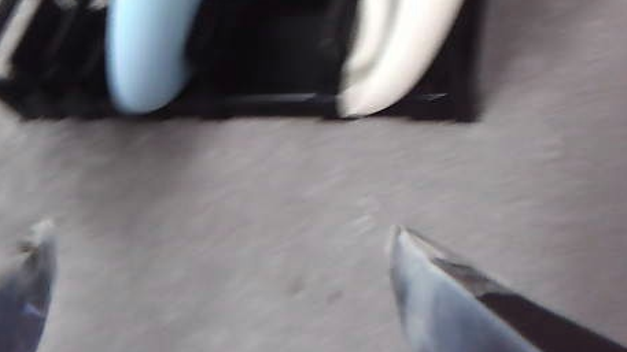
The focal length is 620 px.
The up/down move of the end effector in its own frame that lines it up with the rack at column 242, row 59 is 2.1 inches down.
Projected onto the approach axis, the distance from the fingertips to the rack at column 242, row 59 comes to 13.7 inches.
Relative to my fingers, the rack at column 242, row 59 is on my right.
